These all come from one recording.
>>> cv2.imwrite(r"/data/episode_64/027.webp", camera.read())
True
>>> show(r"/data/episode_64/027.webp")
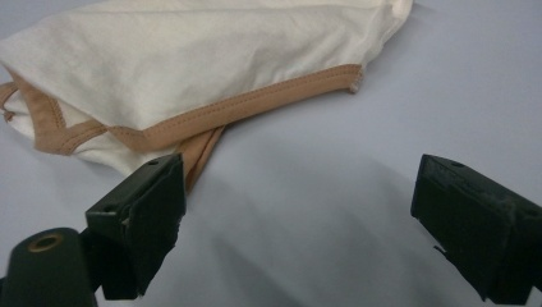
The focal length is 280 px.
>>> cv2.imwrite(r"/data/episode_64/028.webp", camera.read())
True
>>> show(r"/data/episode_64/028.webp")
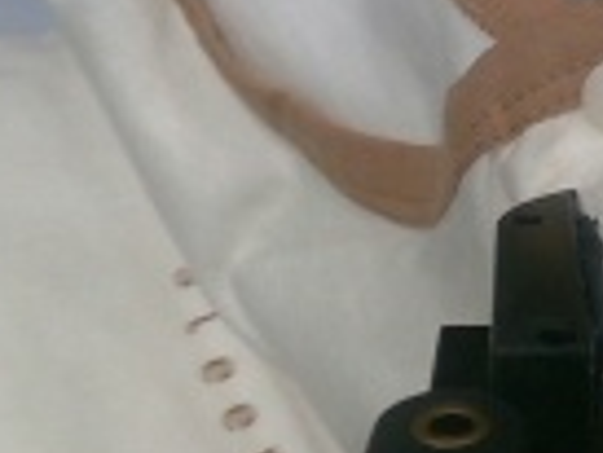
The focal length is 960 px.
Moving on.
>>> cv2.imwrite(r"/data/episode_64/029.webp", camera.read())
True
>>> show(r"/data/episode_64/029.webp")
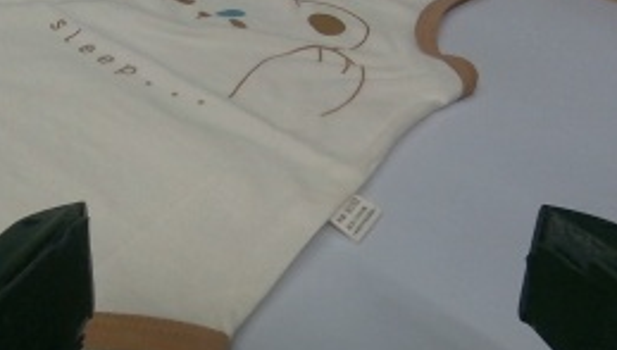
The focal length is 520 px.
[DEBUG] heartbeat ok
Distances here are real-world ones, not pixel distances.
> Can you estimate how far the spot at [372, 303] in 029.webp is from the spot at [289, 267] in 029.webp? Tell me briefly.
Just about 2.8 centimeters.
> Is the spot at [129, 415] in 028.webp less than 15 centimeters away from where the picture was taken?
No.
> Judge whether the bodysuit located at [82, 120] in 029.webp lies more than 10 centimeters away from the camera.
Yes.
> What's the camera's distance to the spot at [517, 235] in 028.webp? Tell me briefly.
About 9.1 centimeters from the camera.
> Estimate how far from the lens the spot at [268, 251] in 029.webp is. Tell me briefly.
I'd estimate 17.1 centimeters.
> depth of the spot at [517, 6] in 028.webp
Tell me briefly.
Estimated at 11.1 centimeters.
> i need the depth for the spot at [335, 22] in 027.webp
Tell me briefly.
Somewhere near 15.9 centimeters.
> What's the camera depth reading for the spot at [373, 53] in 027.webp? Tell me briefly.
Close to 15.8 centimeters.
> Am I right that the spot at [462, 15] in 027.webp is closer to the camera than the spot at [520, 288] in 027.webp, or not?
No.
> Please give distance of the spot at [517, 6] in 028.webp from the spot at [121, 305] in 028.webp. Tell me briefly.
Just about 18.4 centimeters.
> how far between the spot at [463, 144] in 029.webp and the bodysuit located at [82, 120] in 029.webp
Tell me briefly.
About 16.1 centimeters.
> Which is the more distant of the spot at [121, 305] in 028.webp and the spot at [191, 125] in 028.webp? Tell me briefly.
Probably the spot at [121, 305] in 028.webp.
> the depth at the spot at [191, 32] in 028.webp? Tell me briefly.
The camera is 17.8 centimeters from the spot at [191, 32] in 028.webp.
